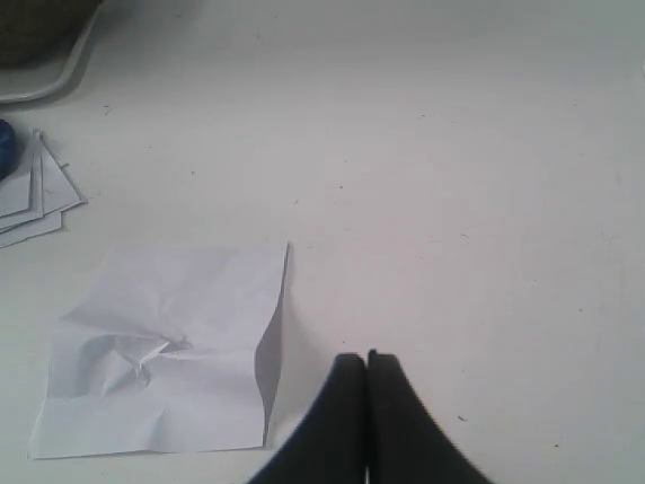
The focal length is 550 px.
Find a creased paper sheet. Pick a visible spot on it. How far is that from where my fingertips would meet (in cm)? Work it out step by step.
Where the fingertips would meet: pixel (366, 393), depth ≈ 12.0 cm
Creased paper sheet: pixel (156, 367), depth ≈ 26.5 cm
Forward = object depth - fingertip depth = 26.5 - 12.0 = 14.5 cm
Right of the fingertips ≈ -9.8 cm
Down from the fingertips ≈ 2.6 cm
Distance = sqrt(forward^2 + right^2 + down^2) = sqrt(14.5^2 + (-9.8)^2 + 2.6^2) = 17.7 cm
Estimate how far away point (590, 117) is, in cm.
42.7
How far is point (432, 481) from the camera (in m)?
0.07
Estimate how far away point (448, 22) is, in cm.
55.4
